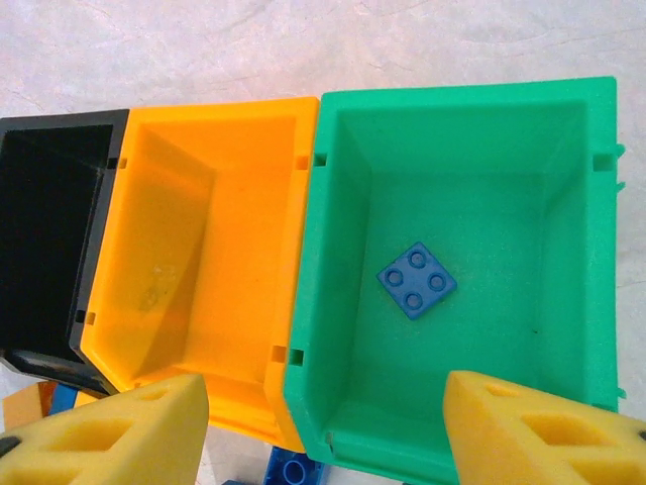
width of the small blue studded plastic brick seen at (x=416, y=280)?
Answer: Around 3 cm
Which would the camera see as farther away: the small blue studded plastic brick seen at (x=416, y=280) or the orange-yellow bin?
Answer: The orange-yellow bin
